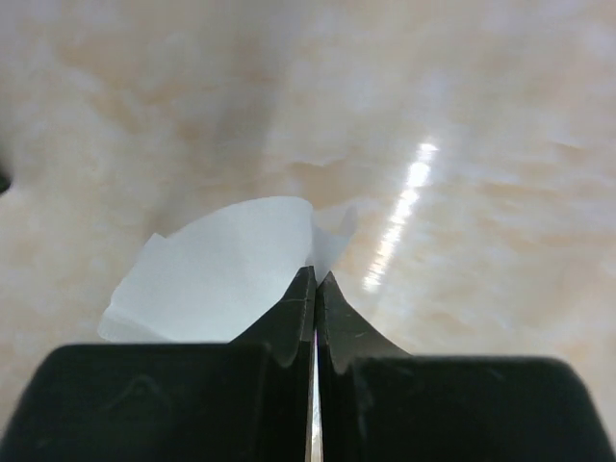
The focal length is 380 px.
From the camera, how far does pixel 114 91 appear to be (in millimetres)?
185

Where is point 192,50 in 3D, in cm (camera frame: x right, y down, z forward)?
(-5.8, -8.8, 18.1)

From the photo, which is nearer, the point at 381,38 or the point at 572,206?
the point at 381,38

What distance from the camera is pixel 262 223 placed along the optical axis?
218 millimetres

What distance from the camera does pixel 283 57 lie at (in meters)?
0.185

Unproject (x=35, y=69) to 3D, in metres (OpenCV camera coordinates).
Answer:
(-0.133, -0.078, 0.179)

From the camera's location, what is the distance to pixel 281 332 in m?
0.085

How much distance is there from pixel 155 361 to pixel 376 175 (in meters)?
0.191

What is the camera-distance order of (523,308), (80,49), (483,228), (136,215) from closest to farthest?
1. (80,49)
2. (136,215)
3. (483,228)
4. (523,308)

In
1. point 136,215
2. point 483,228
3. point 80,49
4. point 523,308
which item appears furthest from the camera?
point 523,308

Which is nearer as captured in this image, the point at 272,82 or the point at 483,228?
the point at 272,82

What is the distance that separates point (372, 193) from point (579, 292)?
0.547ft

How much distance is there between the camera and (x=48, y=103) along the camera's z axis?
0.606 ft

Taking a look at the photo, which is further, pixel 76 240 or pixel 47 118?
pixel 76 240

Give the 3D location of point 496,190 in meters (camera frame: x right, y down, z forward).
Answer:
(0.109, -0.025, 0.222)

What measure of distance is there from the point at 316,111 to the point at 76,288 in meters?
0.176

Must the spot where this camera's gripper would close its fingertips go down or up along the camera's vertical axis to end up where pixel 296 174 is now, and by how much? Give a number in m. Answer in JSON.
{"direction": "up", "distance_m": 0.051}

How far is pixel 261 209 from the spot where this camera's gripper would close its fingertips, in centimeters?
7.9

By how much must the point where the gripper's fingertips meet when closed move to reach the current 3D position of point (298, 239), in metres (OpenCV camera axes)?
(-0.009, -0.015, 0.074)

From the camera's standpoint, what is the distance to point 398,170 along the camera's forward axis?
8.37 inches

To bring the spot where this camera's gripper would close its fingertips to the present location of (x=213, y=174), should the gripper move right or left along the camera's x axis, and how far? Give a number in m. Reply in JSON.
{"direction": "left", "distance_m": 0.055}

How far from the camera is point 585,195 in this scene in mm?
228

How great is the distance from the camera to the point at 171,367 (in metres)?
0.033

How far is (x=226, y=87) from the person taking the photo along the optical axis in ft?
0.618

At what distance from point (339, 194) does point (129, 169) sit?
11.5 centimetres

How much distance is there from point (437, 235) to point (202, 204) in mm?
141

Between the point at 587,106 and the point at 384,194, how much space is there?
0.122m
